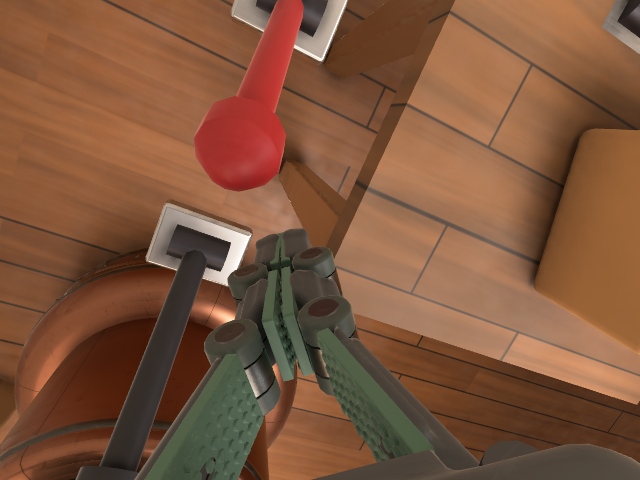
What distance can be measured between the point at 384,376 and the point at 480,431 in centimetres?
130.9

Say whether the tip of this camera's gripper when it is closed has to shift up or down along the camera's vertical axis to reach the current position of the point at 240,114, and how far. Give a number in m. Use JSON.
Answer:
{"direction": "up", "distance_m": 0.053}

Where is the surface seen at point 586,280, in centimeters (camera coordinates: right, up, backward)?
(18.3, -2.8, -26.2)

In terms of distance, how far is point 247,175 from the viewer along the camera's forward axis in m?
0.123

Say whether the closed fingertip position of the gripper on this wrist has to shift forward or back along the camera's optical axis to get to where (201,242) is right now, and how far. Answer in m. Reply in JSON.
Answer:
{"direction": "forward", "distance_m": 0.077}

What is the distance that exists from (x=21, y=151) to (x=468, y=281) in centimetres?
81.8

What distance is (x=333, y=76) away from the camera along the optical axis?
2.542 ft

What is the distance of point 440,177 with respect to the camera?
271 mm

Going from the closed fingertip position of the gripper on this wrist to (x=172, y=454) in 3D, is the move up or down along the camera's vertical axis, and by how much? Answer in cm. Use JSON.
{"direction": "down", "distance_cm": 2.9}

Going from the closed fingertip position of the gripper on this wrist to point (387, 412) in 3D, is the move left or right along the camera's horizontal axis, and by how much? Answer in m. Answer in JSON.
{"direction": "right", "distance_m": 0.027}

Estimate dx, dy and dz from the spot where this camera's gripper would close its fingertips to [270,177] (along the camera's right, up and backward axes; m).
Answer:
(-0.003, 0.035, 0.037)

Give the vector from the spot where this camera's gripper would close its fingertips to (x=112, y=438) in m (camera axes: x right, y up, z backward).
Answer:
(-0.081, -0.077, -0.006)

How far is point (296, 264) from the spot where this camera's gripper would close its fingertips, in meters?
0.028

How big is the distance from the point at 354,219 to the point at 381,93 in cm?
61.8

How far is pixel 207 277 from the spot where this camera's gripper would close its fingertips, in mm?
113

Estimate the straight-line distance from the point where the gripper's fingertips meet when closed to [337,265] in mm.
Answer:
111

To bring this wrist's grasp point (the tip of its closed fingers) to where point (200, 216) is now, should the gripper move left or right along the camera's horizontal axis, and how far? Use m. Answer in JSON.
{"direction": "left", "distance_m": 0.064}

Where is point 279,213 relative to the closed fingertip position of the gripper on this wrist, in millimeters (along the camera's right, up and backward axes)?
(-75, 72, -673)

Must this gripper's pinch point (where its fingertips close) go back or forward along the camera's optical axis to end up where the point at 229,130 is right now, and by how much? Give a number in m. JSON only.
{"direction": "back", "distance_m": 0.051}

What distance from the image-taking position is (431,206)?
27.6cm
